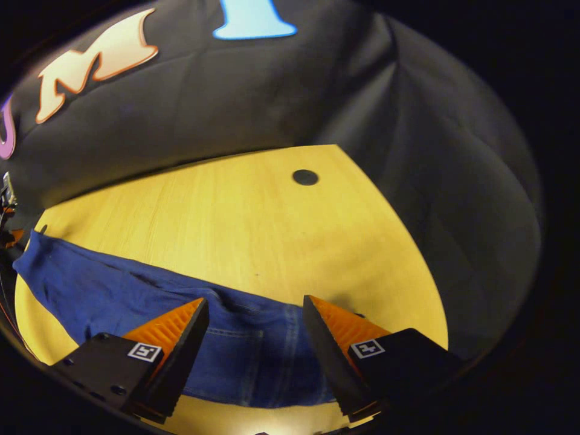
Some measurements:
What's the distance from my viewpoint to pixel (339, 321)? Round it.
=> 0.10 meters
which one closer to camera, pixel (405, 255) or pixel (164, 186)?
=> pixel (405, 255)
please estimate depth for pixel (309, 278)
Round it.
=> 0.25 meters
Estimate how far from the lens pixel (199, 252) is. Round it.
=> 0.26 meters
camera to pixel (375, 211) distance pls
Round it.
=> 0.35 meters
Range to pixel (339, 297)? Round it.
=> 0.23 meters
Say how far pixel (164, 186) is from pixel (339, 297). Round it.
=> 0.43 meters
